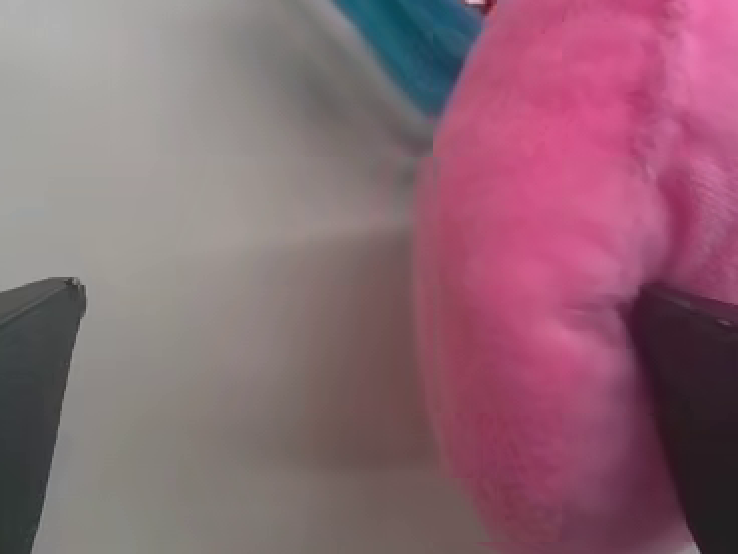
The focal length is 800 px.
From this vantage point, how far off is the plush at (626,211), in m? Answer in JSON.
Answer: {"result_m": 0.087}
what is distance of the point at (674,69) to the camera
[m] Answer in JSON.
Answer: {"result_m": 0.089}
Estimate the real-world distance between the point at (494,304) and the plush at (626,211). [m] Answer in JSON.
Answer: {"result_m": 0.017}
